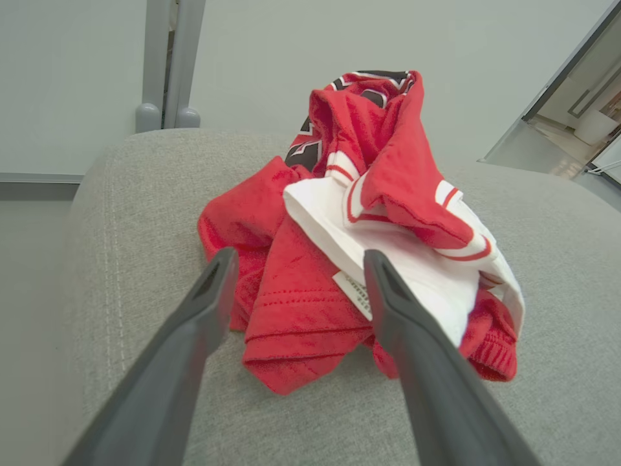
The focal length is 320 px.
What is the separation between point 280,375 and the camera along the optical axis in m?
0.137

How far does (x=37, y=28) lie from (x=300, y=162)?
1.585 ft

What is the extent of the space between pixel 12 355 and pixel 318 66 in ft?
2.249

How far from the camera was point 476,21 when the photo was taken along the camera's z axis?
68.4 cm

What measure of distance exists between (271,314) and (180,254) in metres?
0.104

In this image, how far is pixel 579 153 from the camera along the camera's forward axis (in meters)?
3.507

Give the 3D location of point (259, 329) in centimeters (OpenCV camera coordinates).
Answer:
(-2.2, 4.1, 13.6)

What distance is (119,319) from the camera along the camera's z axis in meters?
0.185

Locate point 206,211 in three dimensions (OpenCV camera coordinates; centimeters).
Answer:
(-6.2, -1.3, 18.3)

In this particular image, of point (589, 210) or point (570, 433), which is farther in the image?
point (589, 210)

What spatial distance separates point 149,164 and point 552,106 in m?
4.966

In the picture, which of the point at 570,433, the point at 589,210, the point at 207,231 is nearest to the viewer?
the point at 207,231

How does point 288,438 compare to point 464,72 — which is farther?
point 464,72

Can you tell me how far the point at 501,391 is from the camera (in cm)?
21.5

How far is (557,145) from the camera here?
141.41 inches

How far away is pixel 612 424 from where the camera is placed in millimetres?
236

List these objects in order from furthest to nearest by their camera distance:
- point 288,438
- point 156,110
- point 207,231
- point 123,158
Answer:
point 156,110, point 123,158, point 207,231, point 288,438

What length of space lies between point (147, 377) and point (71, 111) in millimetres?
608

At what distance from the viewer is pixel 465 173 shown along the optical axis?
1.671 ft

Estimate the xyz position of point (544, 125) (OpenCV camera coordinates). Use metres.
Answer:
(2.758, -1.267, 3.869)

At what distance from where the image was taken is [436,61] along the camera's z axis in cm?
72.5

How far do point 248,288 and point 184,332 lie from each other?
9.0cm

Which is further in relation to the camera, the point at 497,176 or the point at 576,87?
the point at 576,87
